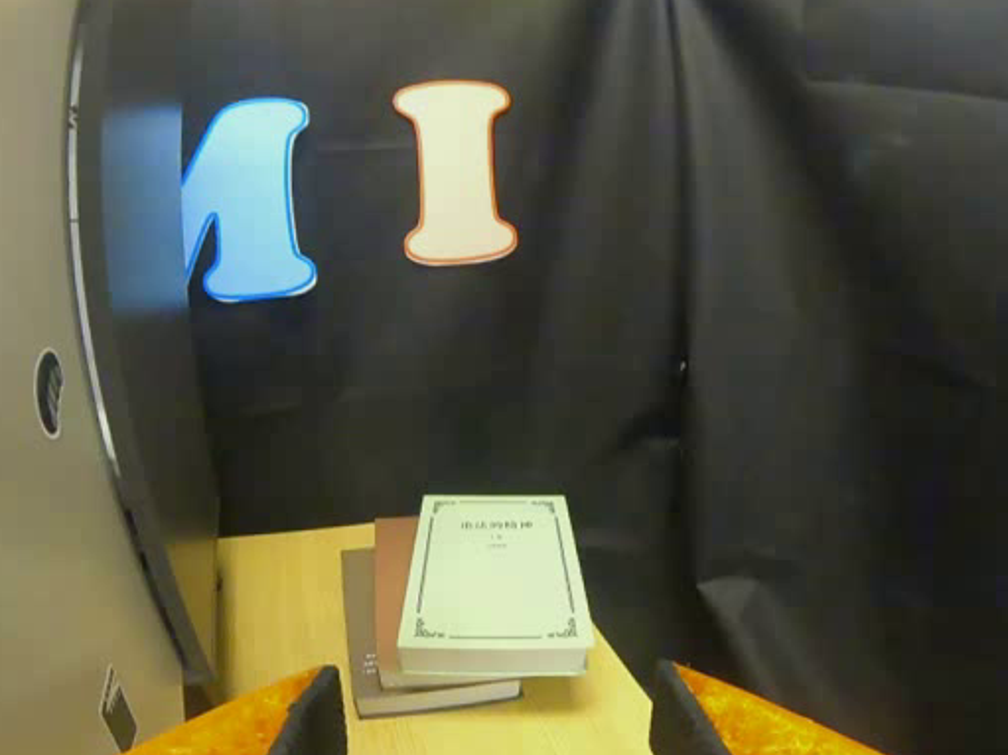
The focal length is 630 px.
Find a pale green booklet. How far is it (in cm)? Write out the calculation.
Pixel: (496, 596)
Opposite edges: (407, 586), (582, 586)
Size in the image = 582 - 407 = 175 px
Physical size ≈ 16.2 cm
Distance from the camera = focal length × physical size / size in the image = 630 × 16.2 / 175 = 58.3 cm
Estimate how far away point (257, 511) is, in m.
0.844
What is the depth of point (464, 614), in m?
0.524
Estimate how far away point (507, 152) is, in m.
0.828
